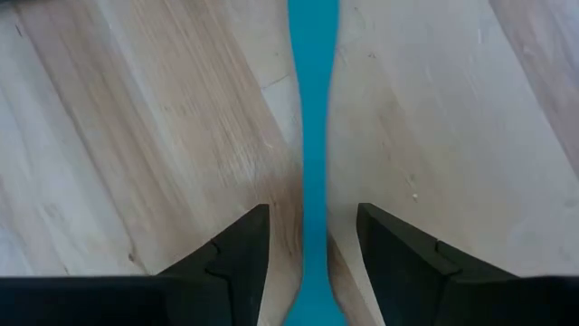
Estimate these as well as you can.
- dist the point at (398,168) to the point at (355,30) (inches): 2.1
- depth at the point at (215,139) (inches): 4.6
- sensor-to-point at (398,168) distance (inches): 4.3
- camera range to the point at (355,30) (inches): 4.3
